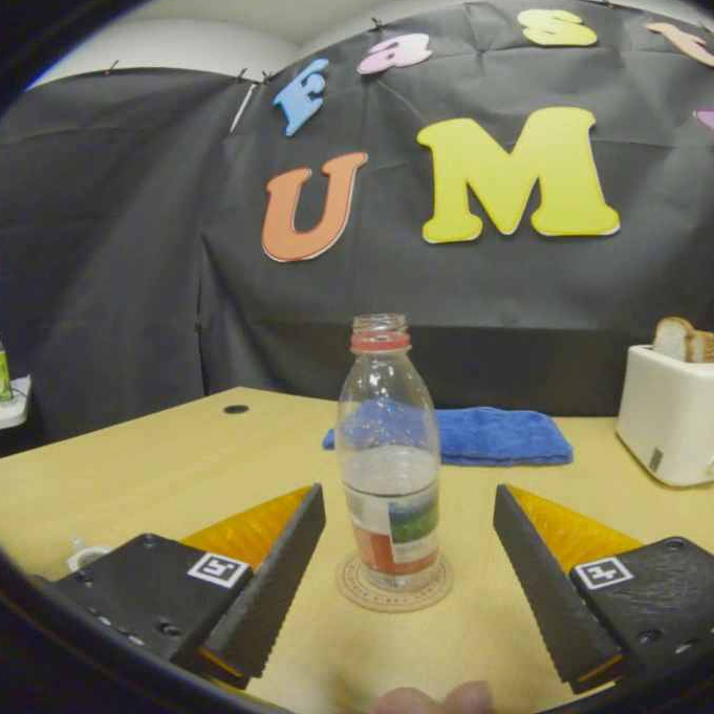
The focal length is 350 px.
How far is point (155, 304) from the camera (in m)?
0.736
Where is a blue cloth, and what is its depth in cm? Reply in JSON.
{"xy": [489, 437], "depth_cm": 43.7}
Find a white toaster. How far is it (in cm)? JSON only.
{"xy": [689, 401], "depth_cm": 28.0}
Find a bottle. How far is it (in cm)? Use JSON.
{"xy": [386, 434], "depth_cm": 16.6}
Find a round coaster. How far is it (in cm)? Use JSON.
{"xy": [405, 605], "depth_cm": 18.3}
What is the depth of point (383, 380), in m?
0.171
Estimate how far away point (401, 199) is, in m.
0.619
